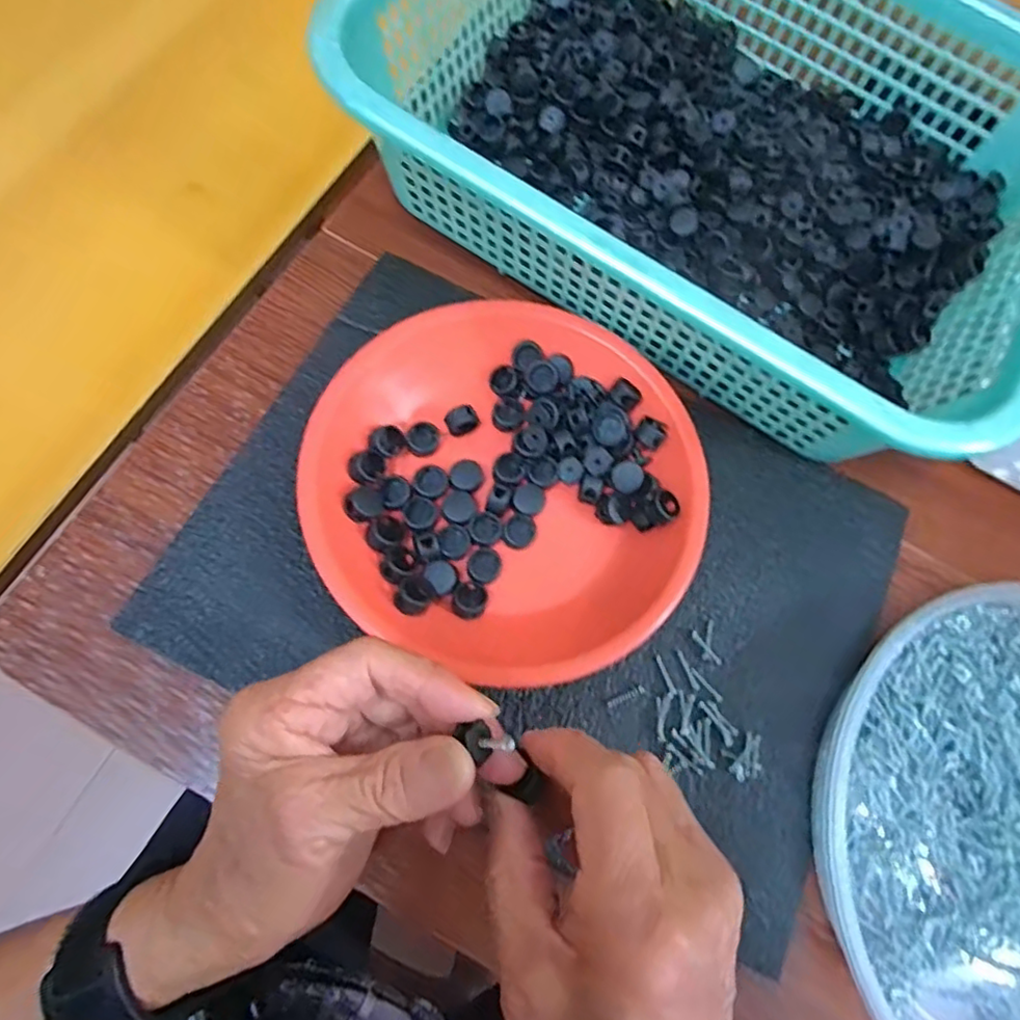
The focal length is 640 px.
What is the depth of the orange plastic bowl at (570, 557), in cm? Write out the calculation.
Edges: (296, 494), (710, 494)
Physical size ≈ 21.0 cm
Apparent size = 710 - 296 = 414 px
Depth = focal length × physical size / apparent size = 640 × 21.0 / 414 = 32.5 cm
